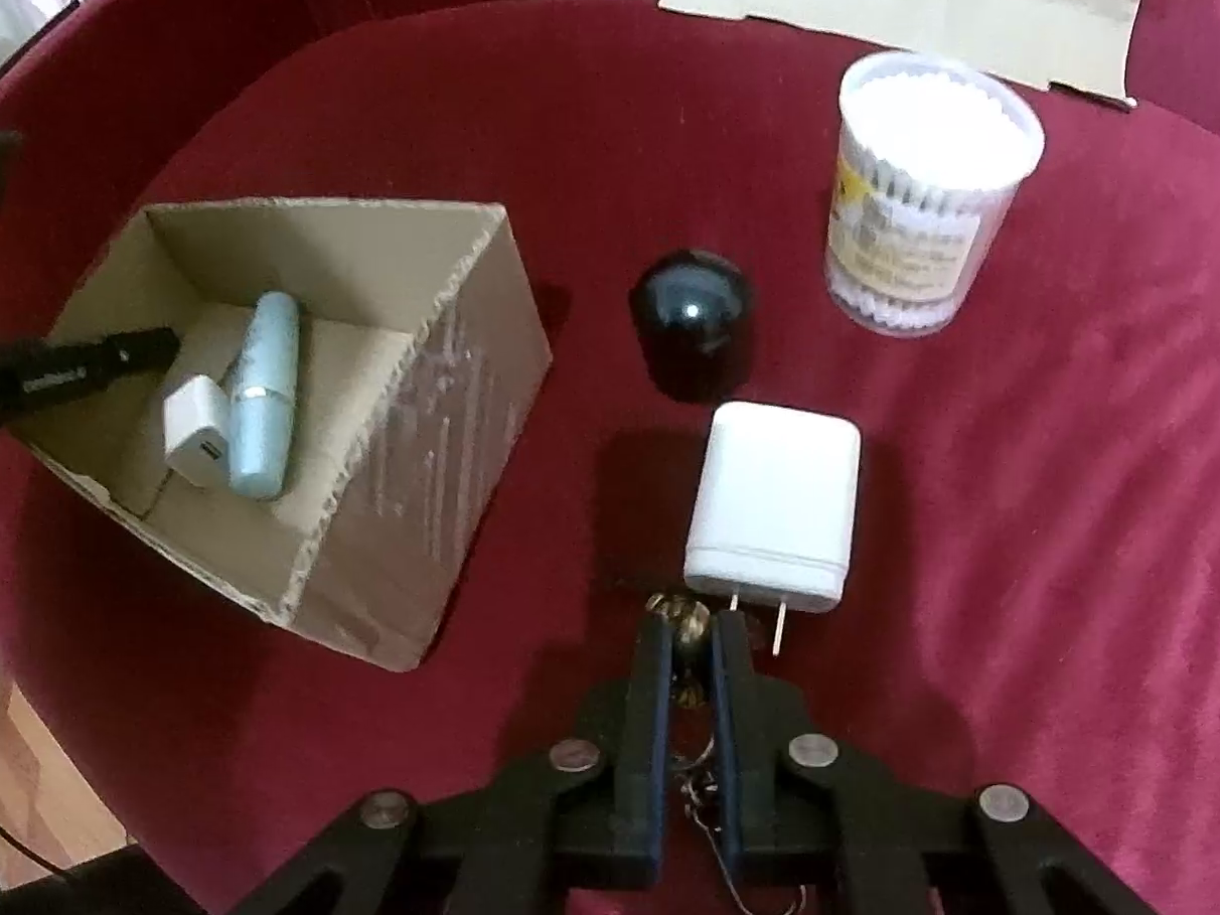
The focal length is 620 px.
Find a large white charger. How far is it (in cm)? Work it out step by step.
Pixel: (771, 524)
Opposite edges: (757, 605), (796, 410)
Size in pixels = √((796 - 757)² + (605 - 410)²) = 199 px
Real size ≈ 5.4 cm
Depth = focal length × real size / size in pixels = 620 × 5.4 / 199 = 16.8 cm
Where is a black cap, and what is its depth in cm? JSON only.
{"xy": [693, 323], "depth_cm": 17.1}
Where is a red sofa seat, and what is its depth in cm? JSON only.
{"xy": [1154, 479], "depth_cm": 17.8}
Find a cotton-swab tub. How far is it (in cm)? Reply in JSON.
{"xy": [922, 217], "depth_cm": 15.1}
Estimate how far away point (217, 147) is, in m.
0.308
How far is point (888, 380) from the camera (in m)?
0.199
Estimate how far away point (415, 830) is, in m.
0.061
